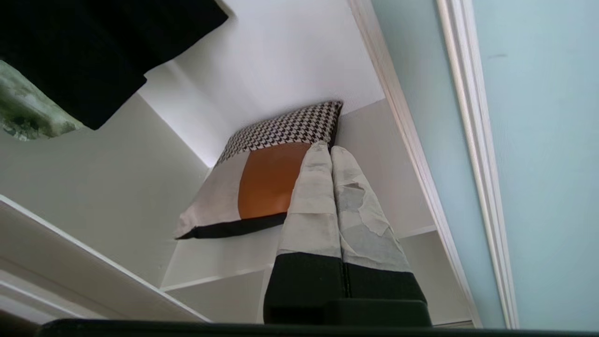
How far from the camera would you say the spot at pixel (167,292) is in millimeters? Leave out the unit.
678
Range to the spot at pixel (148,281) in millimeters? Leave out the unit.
637
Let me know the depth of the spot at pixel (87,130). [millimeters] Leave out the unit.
586
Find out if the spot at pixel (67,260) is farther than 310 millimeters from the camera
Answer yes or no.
yes
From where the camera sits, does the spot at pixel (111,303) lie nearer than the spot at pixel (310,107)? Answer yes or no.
yes
